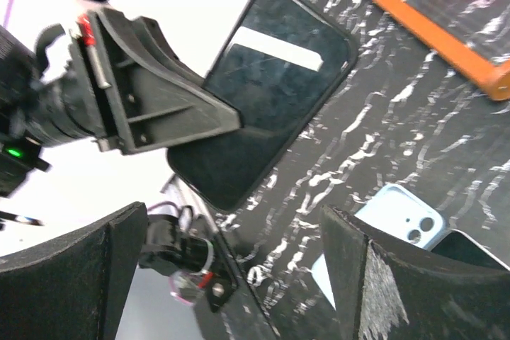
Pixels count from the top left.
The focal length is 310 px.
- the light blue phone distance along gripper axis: 10.1 cm
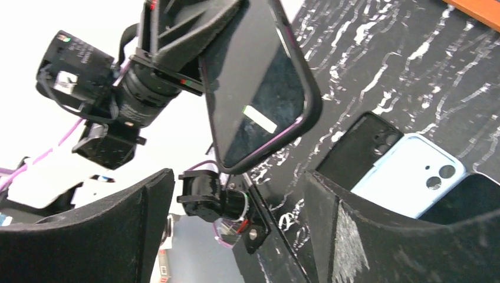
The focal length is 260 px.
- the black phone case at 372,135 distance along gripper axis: 15.6 cm
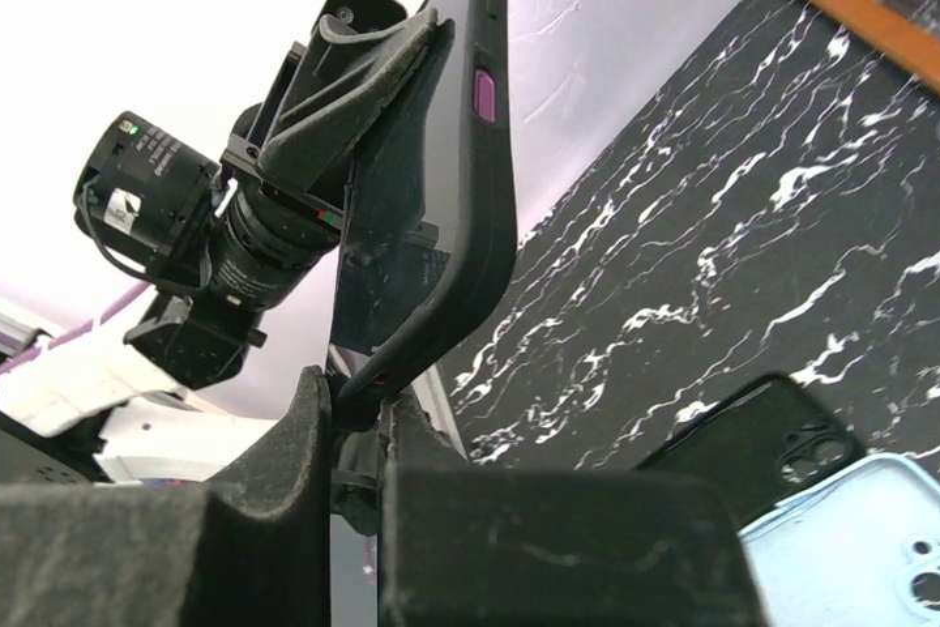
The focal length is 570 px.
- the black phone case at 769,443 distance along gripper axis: 7.4 cm
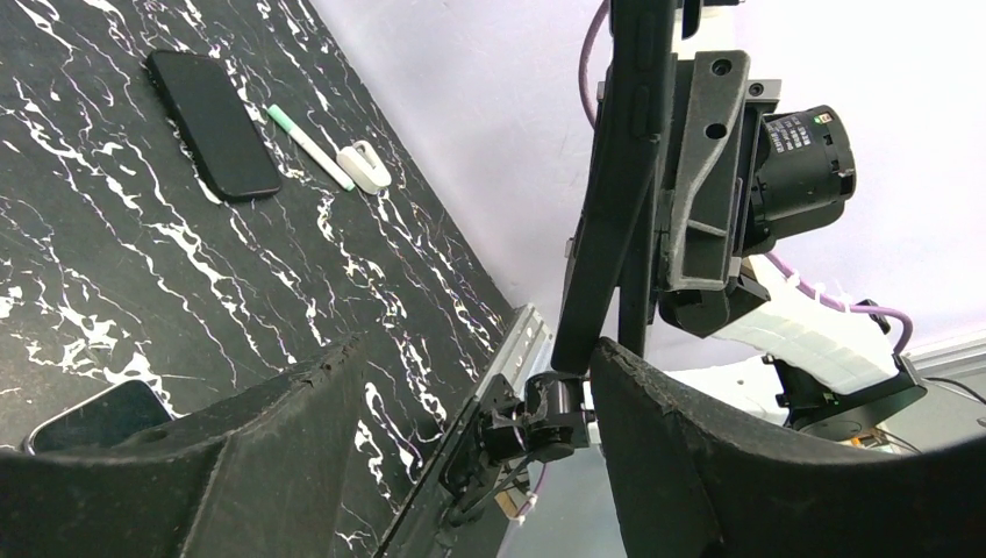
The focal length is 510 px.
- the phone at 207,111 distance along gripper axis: 34.4 cm
